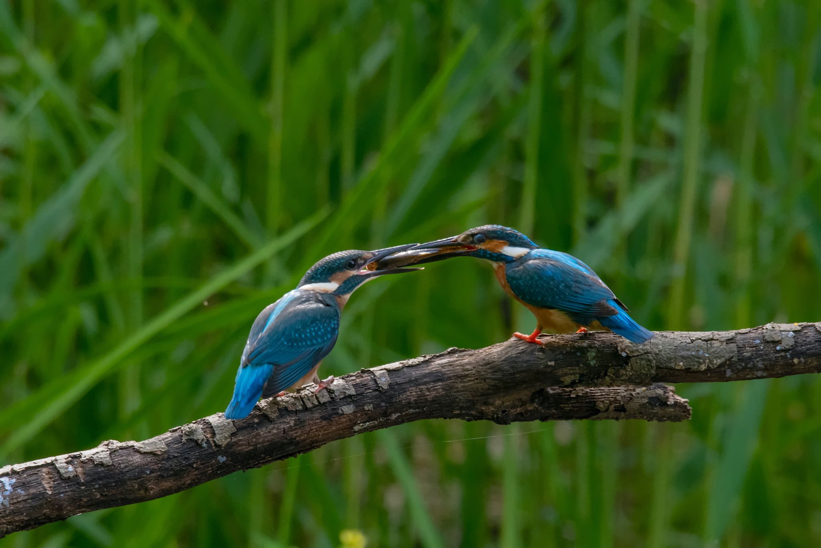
open gripper how much for the kingfisher with pale breast @ [539, 281]?
Answer:
Approx. 58 mm.
The length of the kingfisher with pale breast @ [539, 281] is what?
Answer:
Approx. 155 mm.
Give me the depth of the kingfisher with pale breast @ [539, 281].
Answer:
Approx. 809 mm.
